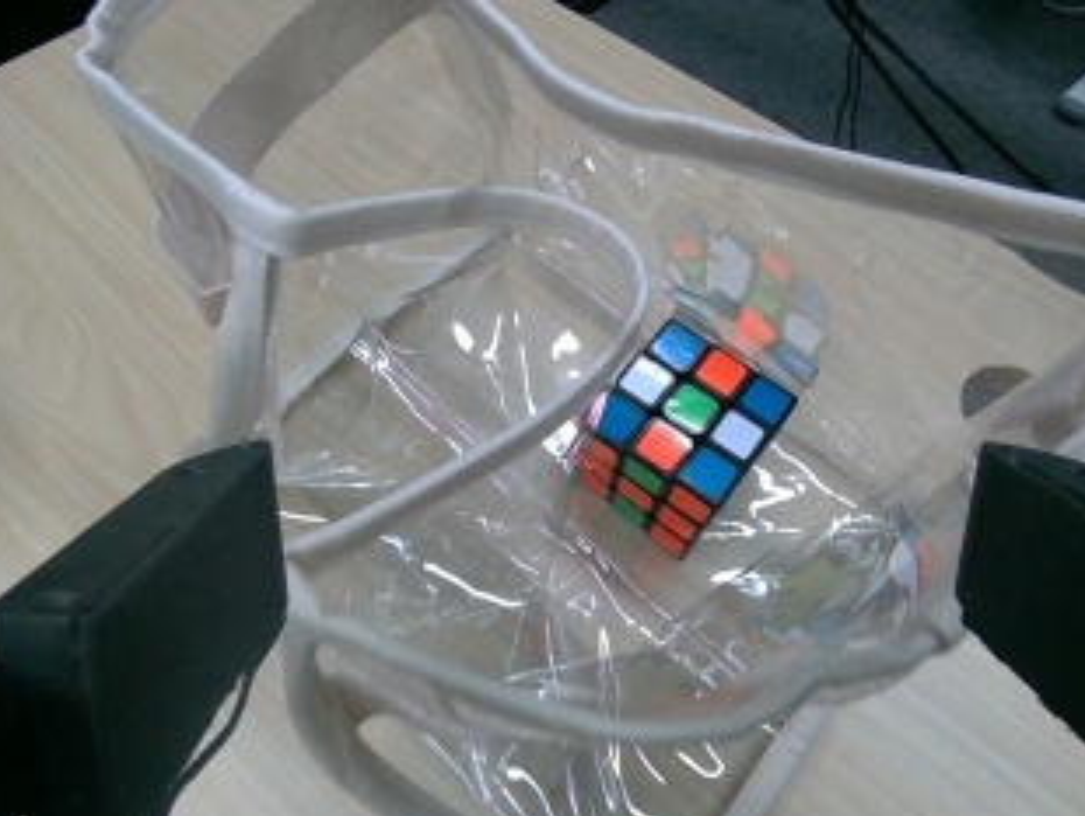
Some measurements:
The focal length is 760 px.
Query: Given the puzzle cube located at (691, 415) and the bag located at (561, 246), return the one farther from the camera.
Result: The bag
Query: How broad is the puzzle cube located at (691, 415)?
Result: Approximately 54 millimetres
